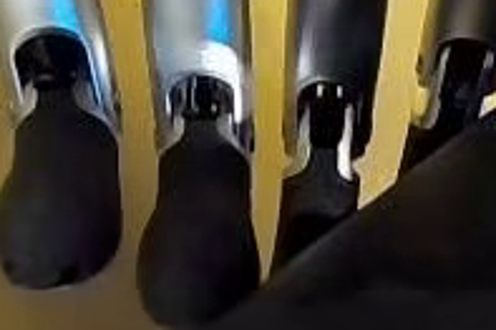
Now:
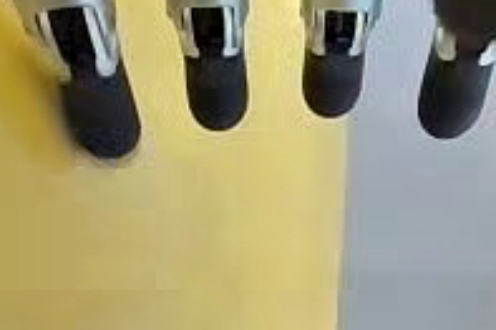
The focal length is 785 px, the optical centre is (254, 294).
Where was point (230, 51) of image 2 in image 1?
on the gripper
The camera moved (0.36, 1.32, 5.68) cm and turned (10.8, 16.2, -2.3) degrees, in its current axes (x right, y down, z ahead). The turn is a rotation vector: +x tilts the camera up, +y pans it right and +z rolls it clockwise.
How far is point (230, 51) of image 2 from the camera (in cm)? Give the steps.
In image 1: it moves with the camera, so can't triangulate
Depth ≈ 15.2 cm
